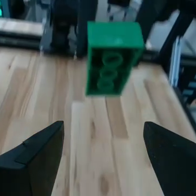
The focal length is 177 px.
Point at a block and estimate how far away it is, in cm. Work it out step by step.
Pixel: (113, 56)
Edge pixels: (87, 58), (137, 59)
Span in pixels = sqrt((137 - 87)^2 + (59 - 58)^2) = 50 px
Actual span: about 3.3 cm
Distance = focal length * actual span / span in pixels = 177 * 3.3 / 50 = 11.7 cm
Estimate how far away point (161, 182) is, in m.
0.088
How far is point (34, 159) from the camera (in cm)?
6.2
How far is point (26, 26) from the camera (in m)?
0.630
